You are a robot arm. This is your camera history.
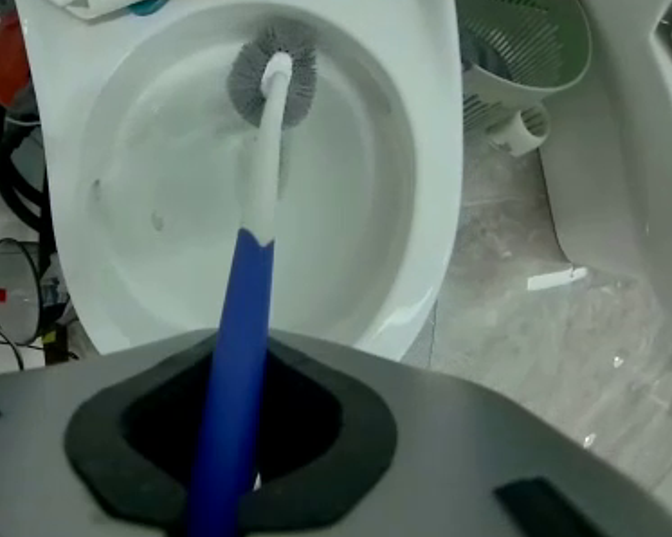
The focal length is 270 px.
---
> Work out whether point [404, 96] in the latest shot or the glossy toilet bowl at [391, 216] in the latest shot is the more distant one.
The glossy toilet bowl at [391, 216] in the latest shot
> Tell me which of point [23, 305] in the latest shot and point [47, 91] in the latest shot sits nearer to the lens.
Point [47, 91] in the latest shot
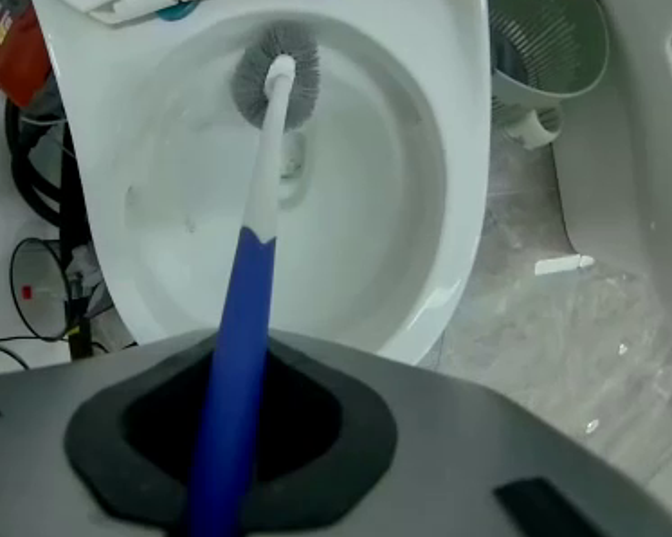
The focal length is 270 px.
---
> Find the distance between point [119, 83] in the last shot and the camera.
6.7 inches
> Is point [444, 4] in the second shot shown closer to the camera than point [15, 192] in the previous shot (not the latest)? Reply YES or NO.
YES
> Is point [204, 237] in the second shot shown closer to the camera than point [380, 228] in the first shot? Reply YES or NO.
NO
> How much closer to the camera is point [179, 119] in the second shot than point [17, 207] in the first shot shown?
3.6 inches
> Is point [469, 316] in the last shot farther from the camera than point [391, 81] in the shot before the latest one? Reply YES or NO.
YES
